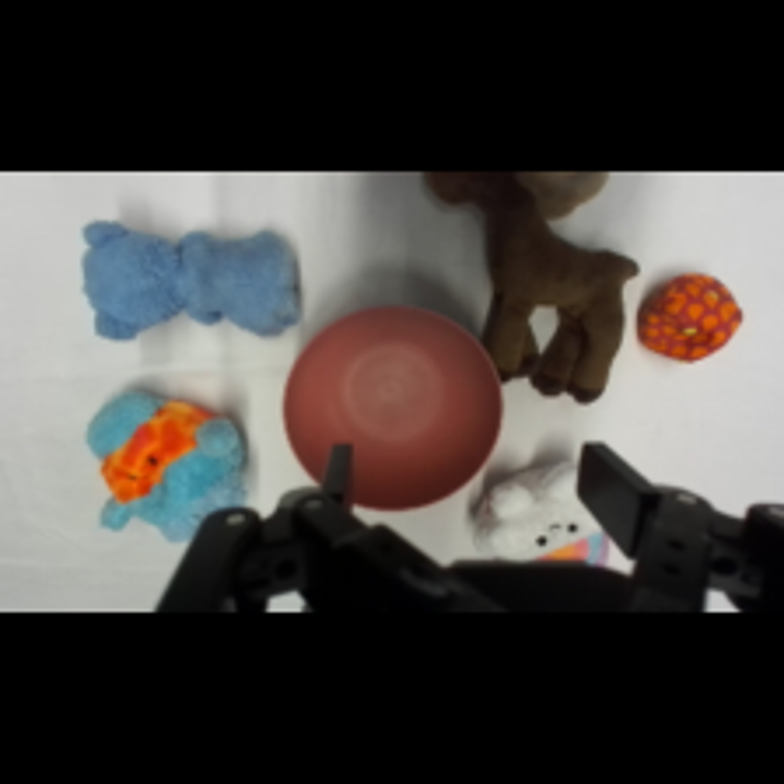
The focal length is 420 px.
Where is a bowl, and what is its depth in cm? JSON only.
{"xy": [393, 407], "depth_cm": 39.8}
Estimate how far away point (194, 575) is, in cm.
8.3
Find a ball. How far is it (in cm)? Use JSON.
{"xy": [687, 316], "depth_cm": 32.7}
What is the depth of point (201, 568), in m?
0.085
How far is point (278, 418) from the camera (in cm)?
40.4
